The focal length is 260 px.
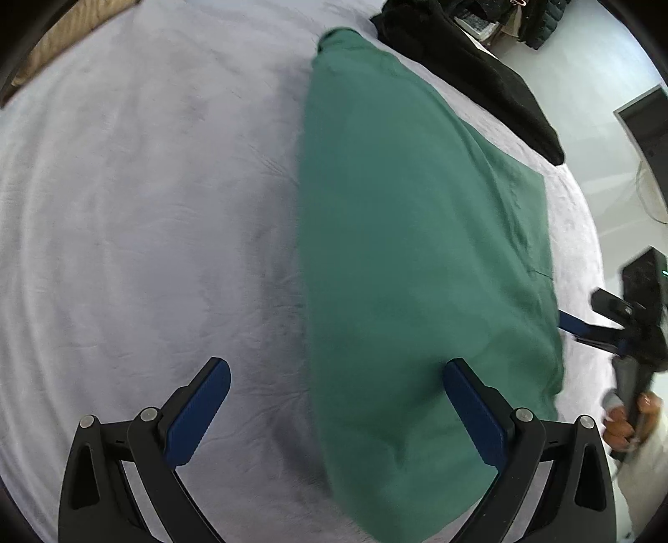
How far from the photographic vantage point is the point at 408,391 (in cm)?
12.3

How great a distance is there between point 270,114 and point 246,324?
6.01 inches

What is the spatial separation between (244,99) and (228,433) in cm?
22.9

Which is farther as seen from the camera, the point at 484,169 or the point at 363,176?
the point at 484,169

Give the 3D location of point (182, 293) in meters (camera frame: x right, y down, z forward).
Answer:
(-0.090, 0.005, 0.129)

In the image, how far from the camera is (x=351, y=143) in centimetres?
14.8

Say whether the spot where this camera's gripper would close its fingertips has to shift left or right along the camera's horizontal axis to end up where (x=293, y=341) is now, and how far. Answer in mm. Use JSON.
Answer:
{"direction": "left", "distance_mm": 26}

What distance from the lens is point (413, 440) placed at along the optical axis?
122 millimetres

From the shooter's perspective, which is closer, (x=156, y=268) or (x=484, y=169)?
(x=156, y=268)

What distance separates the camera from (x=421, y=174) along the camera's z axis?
149mm

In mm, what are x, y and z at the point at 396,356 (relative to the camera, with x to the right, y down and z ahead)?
(29, 36, 124)

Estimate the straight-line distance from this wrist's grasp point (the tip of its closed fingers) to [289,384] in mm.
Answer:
37

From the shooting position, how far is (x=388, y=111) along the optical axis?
0.156 metres

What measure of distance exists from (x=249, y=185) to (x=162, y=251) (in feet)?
0.225

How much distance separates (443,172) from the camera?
0.514ft

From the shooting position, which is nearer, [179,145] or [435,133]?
[179,145]

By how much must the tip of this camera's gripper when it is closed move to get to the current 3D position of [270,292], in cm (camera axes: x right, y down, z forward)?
(-3.9, -3.0, 1.6)

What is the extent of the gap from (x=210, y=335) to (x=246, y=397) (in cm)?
4.0

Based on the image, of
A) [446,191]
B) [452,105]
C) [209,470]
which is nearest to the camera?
[209,470]

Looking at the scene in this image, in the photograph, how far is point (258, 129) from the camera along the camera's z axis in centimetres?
15.6

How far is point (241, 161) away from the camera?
0.151 metres

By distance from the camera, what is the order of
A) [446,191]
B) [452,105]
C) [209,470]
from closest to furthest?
[209,470]
[446,191]
[452,105]

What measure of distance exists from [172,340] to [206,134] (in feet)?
0.445

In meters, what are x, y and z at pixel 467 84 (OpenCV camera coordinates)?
(0.191, -0.295, 0.258)

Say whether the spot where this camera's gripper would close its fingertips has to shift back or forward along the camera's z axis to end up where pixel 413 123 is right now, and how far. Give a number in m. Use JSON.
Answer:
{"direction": "forward", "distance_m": 0.027}

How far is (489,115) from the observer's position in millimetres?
286

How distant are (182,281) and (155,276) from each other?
0.061 feet
